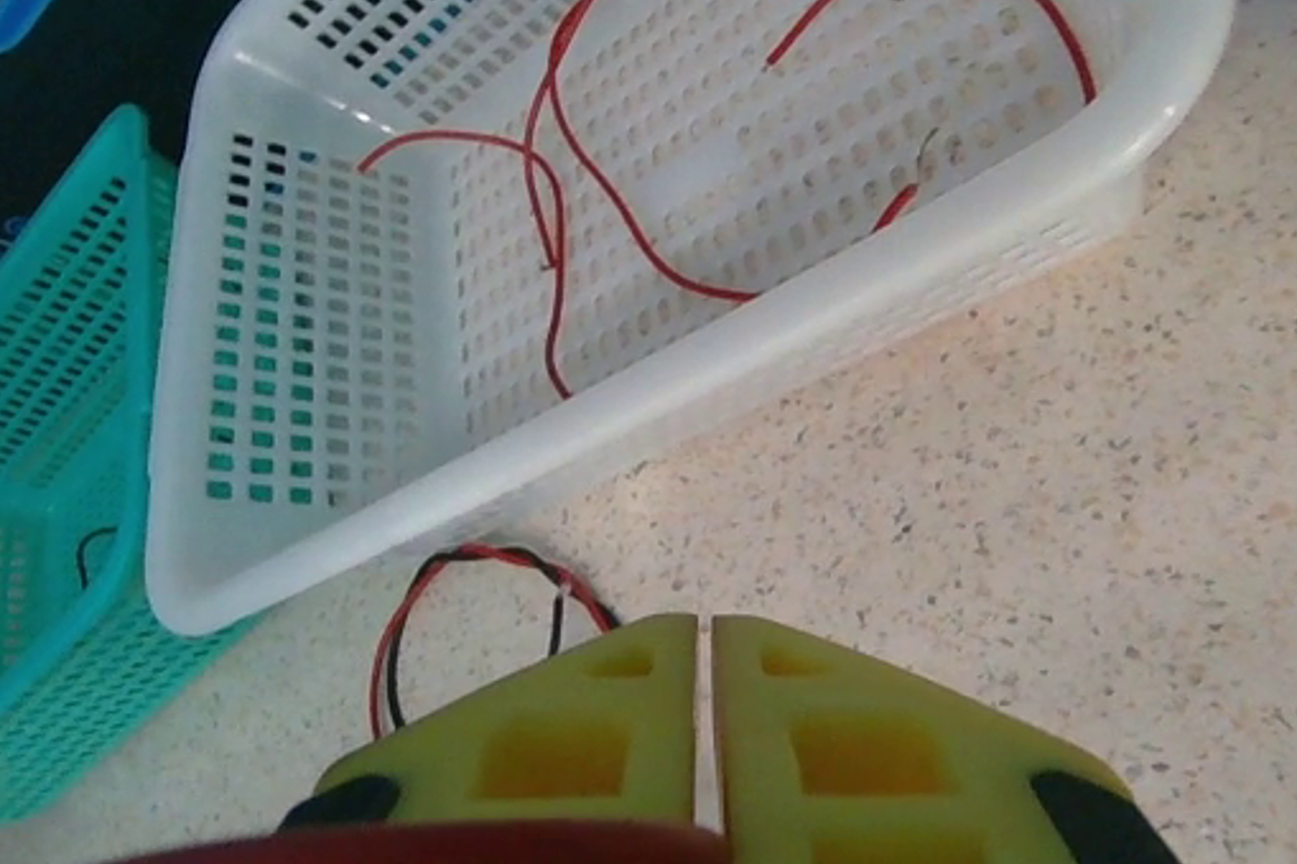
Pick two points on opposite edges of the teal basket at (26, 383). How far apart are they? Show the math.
Real size ≈ 31.3 cm
Edges: (56, 189), (56, 796)
Apparent size = 796 - 189 = 607 px
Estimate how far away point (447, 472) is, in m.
0.241
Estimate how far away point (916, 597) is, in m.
0.269
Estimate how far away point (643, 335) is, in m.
0.353
